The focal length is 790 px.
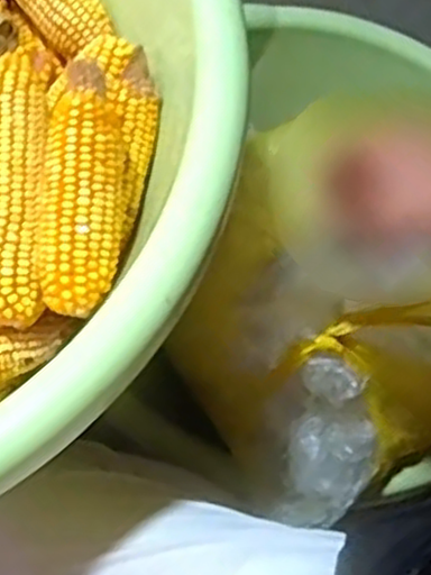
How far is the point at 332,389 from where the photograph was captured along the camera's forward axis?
2.053 feet

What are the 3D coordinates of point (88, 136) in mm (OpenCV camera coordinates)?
(-68, -80, 420)

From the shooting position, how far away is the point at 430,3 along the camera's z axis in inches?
53.73

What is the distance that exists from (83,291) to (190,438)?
0.361 m

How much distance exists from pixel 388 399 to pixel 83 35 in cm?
37.7

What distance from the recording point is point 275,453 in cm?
69.3

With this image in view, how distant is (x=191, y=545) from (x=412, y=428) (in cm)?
31.1

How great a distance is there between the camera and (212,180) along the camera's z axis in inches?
16.24

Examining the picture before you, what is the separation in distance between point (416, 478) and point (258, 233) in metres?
0.298

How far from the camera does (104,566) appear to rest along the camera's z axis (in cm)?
43.8

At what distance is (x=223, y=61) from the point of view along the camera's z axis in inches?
17.34

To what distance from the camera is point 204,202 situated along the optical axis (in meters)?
0.408

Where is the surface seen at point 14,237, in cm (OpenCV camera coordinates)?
(-11.3, -2.8, 43.2)

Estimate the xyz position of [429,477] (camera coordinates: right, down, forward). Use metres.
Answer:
(0.196, 0.178, 0.761)

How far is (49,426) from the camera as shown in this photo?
0.348 m

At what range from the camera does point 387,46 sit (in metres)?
0.985

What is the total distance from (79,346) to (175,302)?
53 mm
